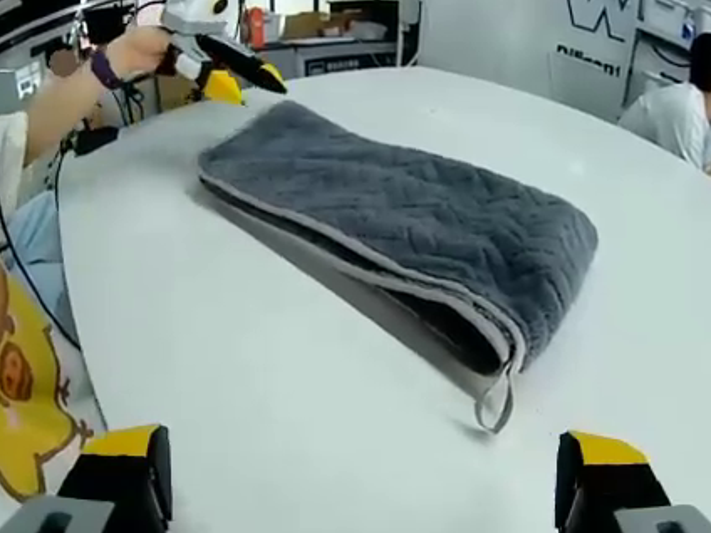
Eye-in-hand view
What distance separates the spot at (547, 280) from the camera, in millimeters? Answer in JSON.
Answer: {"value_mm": 189}
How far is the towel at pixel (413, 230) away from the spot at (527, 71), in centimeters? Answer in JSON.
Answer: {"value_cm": 258.8}
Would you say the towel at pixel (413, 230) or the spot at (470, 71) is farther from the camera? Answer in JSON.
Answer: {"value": "spot at (470, 71)"}
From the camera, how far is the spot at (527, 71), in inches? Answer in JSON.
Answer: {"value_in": 81.0}
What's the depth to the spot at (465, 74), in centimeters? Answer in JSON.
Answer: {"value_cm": 233.4}
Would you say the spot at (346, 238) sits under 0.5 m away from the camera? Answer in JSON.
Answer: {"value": true}
